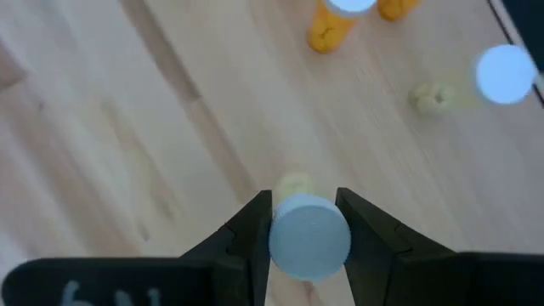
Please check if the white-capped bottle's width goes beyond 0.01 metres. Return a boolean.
True
